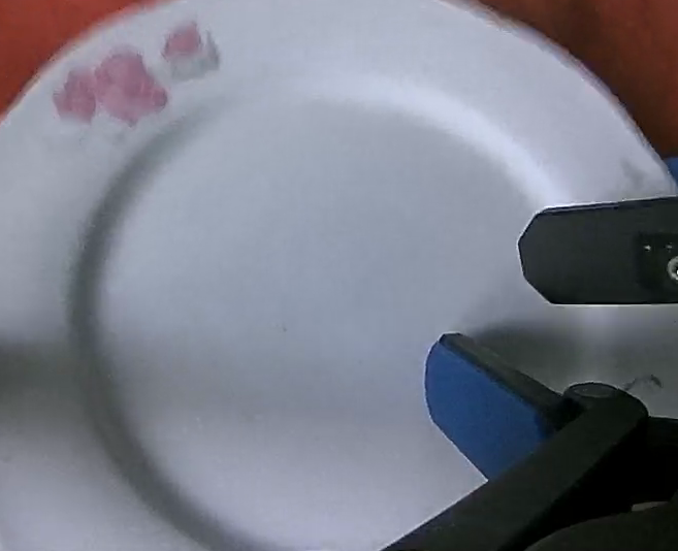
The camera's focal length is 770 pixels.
Q1. What is the distance between the camera and pixel (201, 545)? Give it in cm. Tell me briefly.
A1. Close to 13.6cm.

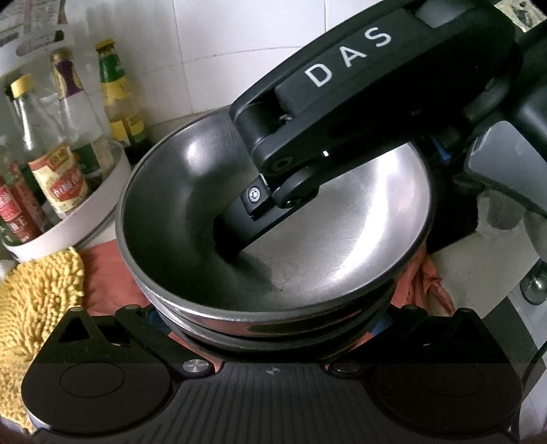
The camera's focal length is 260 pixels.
Q2. What is the distance between the camera and pixel (187, 36)? Give it in cm. Tell me briefly.
A2. Close to 36.6cm.

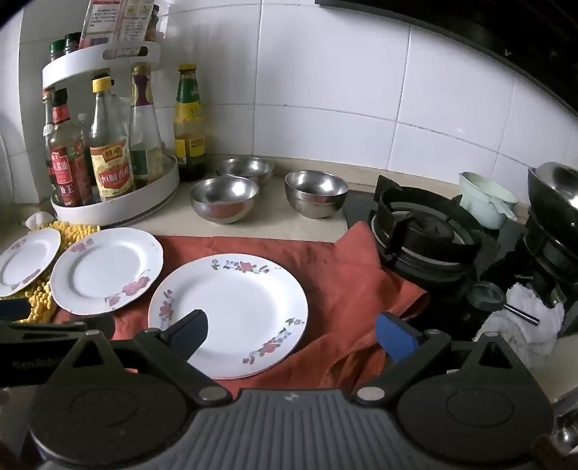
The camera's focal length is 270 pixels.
Q3. What is the distance between the camera and pixel (132, 123)? Give it in cm. Tell me briefly.
A3. Close to 35.7cm.

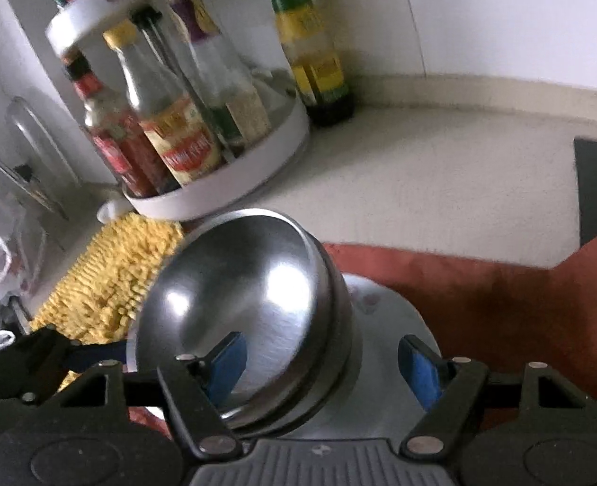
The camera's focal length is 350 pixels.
Q4. What is the distance between the camera and pixel (537, 314)? Give it in cm. Tell me briefly.
A4. Close to 19.9cm.

